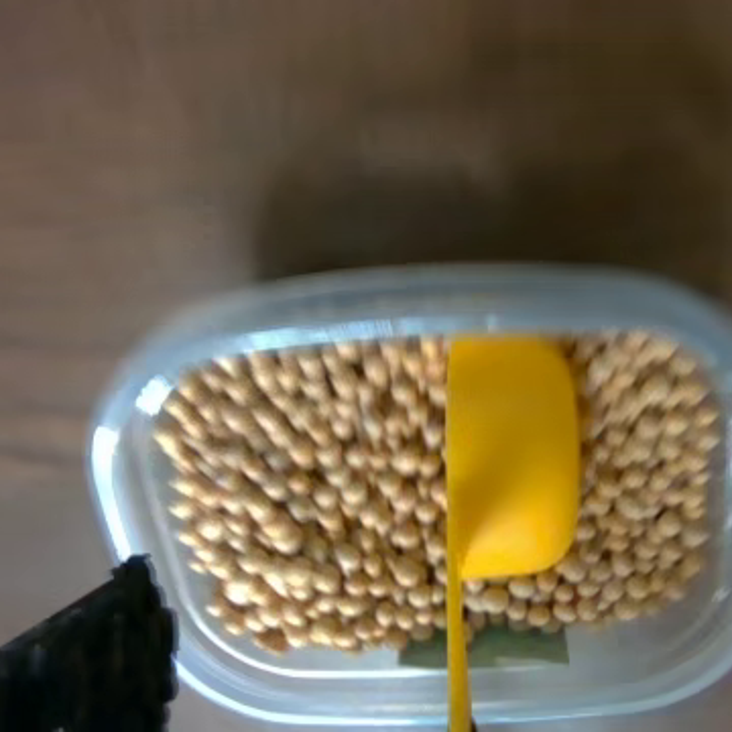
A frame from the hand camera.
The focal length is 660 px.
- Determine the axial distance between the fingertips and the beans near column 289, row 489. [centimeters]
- 6.7 cm
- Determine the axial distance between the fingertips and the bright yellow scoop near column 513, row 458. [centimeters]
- 5.5 cm
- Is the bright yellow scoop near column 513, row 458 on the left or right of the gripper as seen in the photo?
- Right
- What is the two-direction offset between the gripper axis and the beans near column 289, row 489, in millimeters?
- 45 mm left, 28 mm down
